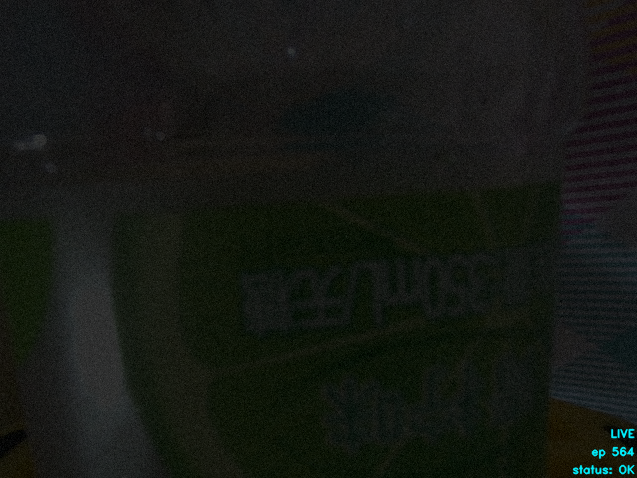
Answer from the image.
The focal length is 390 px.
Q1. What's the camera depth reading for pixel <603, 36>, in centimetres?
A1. 23.3

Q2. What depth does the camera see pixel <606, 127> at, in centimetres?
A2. 25.5

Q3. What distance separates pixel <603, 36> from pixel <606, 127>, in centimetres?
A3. 5.6

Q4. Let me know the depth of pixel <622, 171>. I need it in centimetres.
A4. 26.4

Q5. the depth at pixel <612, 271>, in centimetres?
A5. 30.0

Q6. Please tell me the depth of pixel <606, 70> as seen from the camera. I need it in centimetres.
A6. 24.0

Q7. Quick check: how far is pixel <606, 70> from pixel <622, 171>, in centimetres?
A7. 7.0

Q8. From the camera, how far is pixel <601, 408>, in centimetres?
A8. 36.8

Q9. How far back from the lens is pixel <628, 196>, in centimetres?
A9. 26.9

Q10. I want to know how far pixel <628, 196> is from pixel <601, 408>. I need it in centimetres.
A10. 22.2

